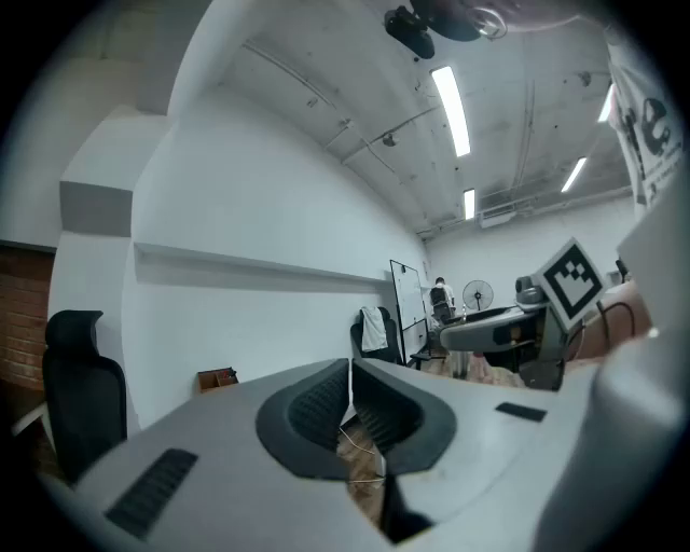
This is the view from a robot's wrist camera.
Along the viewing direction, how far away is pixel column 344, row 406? Roughly 9.3 cm
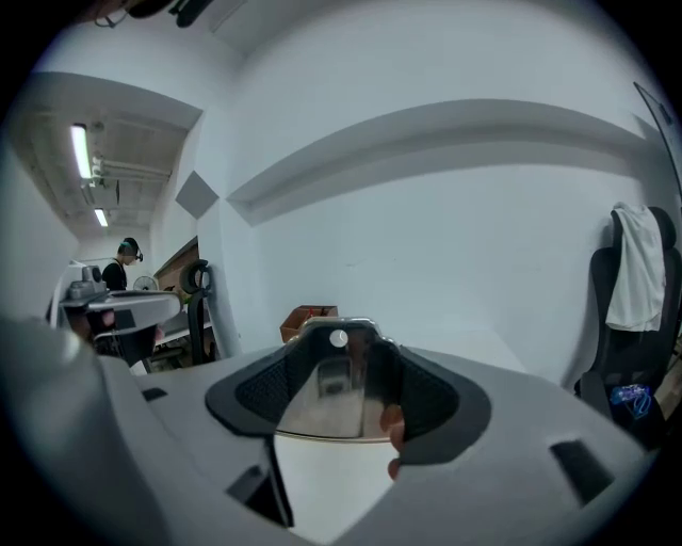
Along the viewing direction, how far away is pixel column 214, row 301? Roughly 81.0 cm
